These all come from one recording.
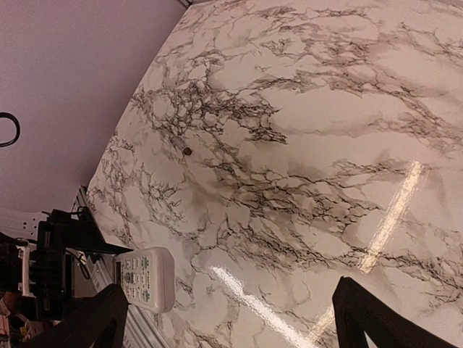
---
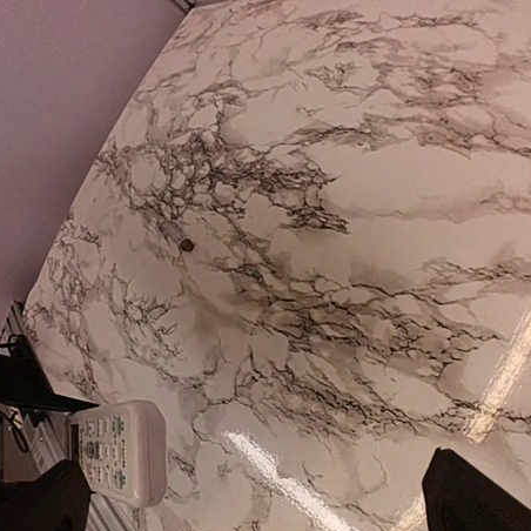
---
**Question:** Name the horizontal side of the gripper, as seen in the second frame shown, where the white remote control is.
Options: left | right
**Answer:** left

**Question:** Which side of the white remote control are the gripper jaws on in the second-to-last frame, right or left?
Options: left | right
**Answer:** right

